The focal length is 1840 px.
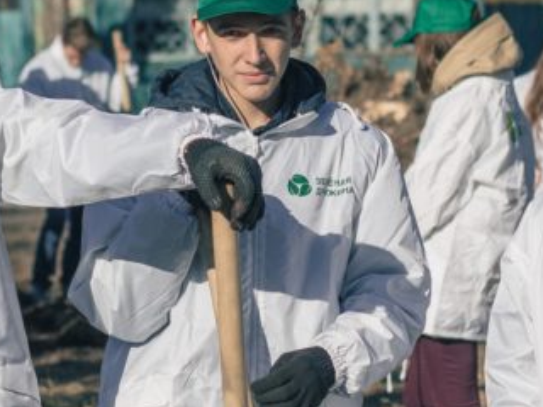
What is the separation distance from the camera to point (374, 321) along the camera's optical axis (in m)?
3.60

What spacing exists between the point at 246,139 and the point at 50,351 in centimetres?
653

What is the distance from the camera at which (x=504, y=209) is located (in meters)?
6.04

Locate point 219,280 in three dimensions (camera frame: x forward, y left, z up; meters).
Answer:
(3.37, 0.09, -0.14)

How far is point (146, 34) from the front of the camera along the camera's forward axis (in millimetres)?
24837

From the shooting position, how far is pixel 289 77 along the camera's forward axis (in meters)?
3.72

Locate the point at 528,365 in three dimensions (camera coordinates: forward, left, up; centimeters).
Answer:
(363, -50, -32)

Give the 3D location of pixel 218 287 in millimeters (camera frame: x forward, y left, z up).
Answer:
(3383, 98, -154)

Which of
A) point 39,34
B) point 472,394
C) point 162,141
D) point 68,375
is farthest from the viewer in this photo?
point 39,34

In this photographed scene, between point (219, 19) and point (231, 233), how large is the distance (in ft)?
1.84

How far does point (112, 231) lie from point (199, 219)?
0.21 m

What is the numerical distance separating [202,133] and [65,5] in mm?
19689

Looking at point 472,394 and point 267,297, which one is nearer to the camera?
point 267,297

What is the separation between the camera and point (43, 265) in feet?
36.6

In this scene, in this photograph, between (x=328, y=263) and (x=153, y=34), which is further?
(x=153, y=34)

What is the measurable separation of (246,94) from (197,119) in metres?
0.26

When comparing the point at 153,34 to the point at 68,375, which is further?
the point at 153,34

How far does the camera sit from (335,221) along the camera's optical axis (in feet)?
12.1

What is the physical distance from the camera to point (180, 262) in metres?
3.54

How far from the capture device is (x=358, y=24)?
24764 mm

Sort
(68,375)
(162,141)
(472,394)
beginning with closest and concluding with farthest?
1. (162,141)
2. (472,394)
3. (68,375)

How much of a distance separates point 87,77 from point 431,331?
6.18m

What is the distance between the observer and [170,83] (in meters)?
3.75
